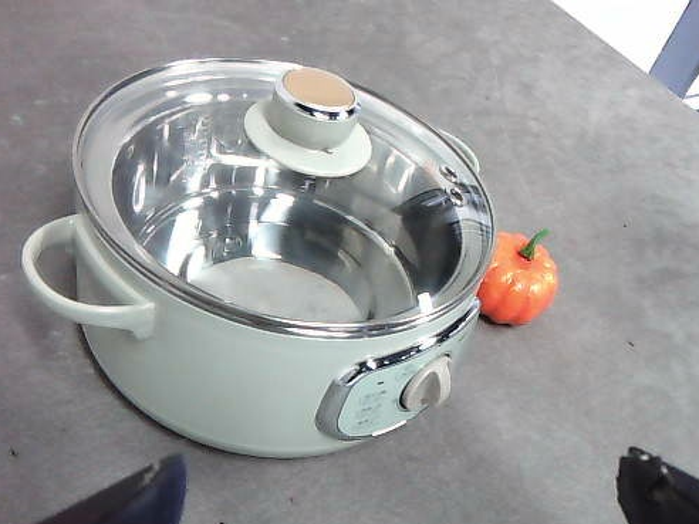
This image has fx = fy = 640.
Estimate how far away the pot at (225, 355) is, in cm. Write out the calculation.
Real size: about 22.6 cm
Edges: (72, 171), (462, 346)
Size in the image = sqrt((462 - 72)^2 + (346 - 171)^2) = 427 px
Distance = focal length * real size / size in the image = 640 * 22.6 / 427 = 33.9 cm
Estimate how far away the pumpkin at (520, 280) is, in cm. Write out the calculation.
Real size: about 7.7 cm
Edges: (505, 324), (536, 238)
Size in the image = sqrt((536 - 505)^2 + (324 - 238)^2) = 91 px
Distance = focal length * real size / size in the image = 640 * 7.7 / 91 = 54.2 cm
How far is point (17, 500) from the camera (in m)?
0.352
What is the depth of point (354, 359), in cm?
32.9
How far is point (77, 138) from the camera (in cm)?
33.6
